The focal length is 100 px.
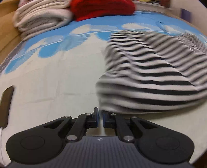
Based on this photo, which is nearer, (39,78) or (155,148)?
(155,148)

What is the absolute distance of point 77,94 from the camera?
20.2cm

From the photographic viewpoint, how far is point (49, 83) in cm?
23.8

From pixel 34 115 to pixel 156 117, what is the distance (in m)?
0.26

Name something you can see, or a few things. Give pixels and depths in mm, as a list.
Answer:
- bed cover (51, 80): 243 mm

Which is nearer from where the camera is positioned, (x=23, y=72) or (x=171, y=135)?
(x=171, y=135)

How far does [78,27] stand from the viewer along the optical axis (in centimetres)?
52.5

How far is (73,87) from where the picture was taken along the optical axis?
0.709 feet

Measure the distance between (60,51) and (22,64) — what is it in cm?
22.1

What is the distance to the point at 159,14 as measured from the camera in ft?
2.67

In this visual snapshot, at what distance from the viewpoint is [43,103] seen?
0.20 metres

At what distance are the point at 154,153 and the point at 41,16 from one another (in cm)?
96.6

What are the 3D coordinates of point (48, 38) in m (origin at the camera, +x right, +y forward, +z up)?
(-0.344, 0.507, 0.310)

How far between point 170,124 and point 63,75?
0.27m

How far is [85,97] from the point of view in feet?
0.64

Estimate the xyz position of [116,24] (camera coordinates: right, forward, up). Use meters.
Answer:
(0.097, 0.495, 0.372)

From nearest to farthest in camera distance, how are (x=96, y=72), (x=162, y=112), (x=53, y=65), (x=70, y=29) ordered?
(x=162, y=112), (x=96, y=72), (x=53, y=65), (x=70, y=29)

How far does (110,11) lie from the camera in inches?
25.93
